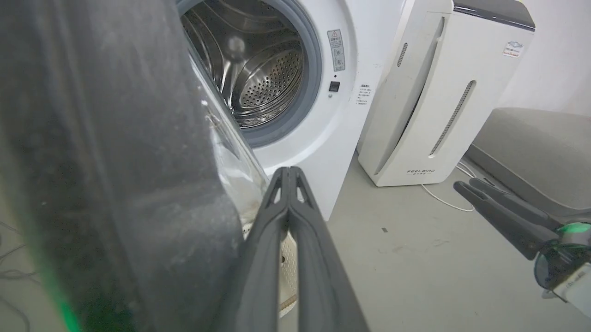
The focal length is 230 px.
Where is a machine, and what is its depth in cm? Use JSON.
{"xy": [467, 37], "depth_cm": 65.8}
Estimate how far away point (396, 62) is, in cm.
88.4
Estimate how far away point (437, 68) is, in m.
0.699
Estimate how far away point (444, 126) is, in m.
0.814
